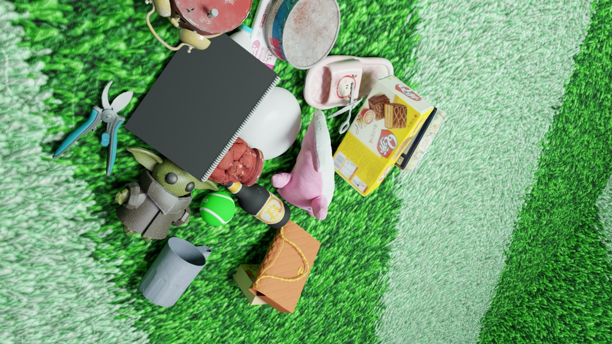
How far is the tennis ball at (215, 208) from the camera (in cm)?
82.6
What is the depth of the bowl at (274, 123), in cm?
81.6
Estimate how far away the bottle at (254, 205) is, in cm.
86.9
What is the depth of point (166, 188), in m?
0.70
